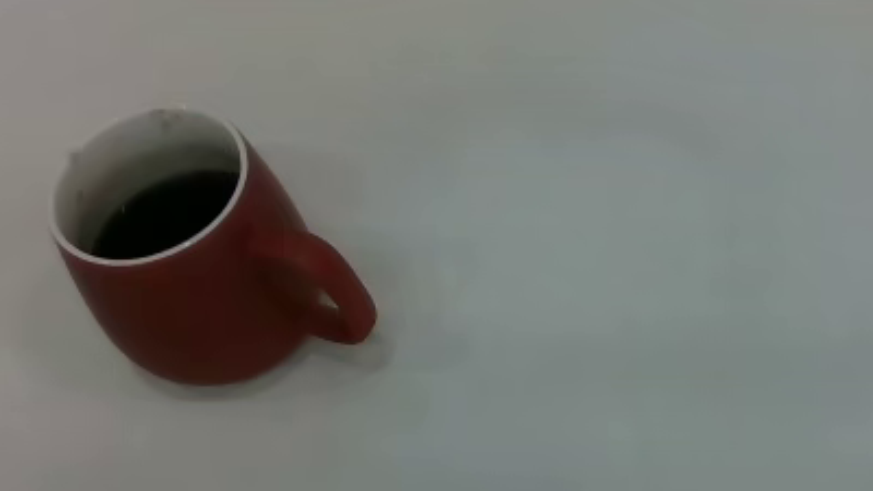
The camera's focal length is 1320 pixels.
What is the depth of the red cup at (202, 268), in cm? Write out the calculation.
True size ≈ 11.4 cm
Endpoints: (94, 138), (281, 363)
Size in pixels = √((281 - 94)² + (363 - 138)²) = 293 px
Depth = focal length × true size / size in pixels = 1320 × 11.4 / 293 = 51.4 cm
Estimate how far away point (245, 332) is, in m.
0.54
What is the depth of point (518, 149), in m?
0.62
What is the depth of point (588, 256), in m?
0.58
